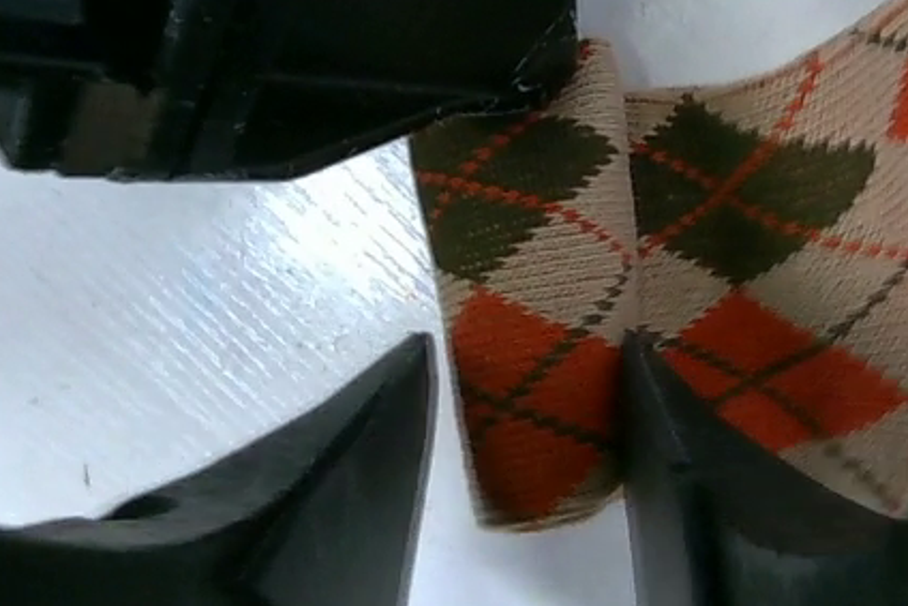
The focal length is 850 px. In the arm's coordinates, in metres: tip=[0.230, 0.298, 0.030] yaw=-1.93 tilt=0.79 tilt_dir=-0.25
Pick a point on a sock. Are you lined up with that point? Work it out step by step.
Sock: pixel (891, 243)
Spot straight below the gripper: (524, 359)
Gap right in the picture ≈ 0.066 m
Gap up in the picture ≈ 0.021 m
Picture right, in the arm's axes = (cos(yaw), sin(yaw)) = (cos(-1.93), sin(-1.93)) = (-0.352, -0.936)
Picture up, in the arm's axes = (-sin(yaw), cos(yaw)) = (0.936, -0.352)
Move = gap right × picture right + gap up × picture up = 0.066 × (-0.352, -0.936) + 0.021 × (0.936, -0.352) = (-0.004, -0.069) m
New position = tip + move = (0.230, 0.298) + (-0.004, -0.069) = (0.226, 0.229) m
Length of the move = √((-0.004)² + (-0.069)²) = 0.069 m
Lined up (within 0.02 m)? 0.069 ≥ 0.02, so no
